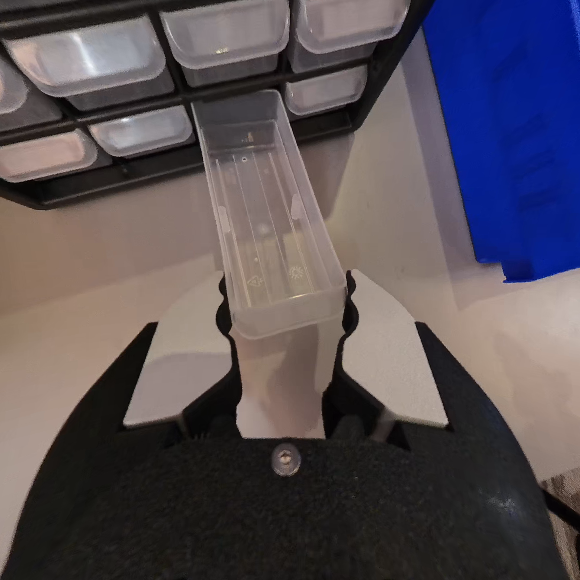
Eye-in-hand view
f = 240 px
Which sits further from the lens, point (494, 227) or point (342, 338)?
That's point (494, 227).
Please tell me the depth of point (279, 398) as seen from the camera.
Maybe 0.208 m.
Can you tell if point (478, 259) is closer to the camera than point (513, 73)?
no
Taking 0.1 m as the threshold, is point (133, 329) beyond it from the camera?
yes
